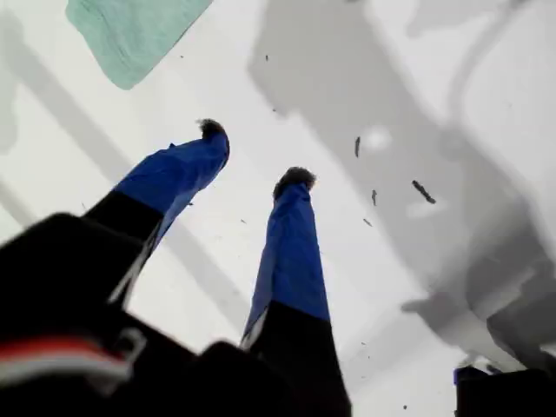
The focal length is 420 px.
The camera sees the spot at pixel (548, 119) at a depth of 0.164 m.
The distance between the lens and the t-shirt at (130, 30) is 0.232 m.
Relative to the camera, the spot at pixel (171, 126) sits at a depth of 0.256 m.
Measured from the camera, the spot at pixel (343, 301) sits behind the spot at pixel (393, 251) by 0.037 m.
Comparing the spot at pixel (43, 142) with the spot at pixel (536, 143), the object at greater depth is the spot at pixel (43, 142).
Seen from the camera, the spot at pixel (58, 194) lies at a depth of 0.351 m.
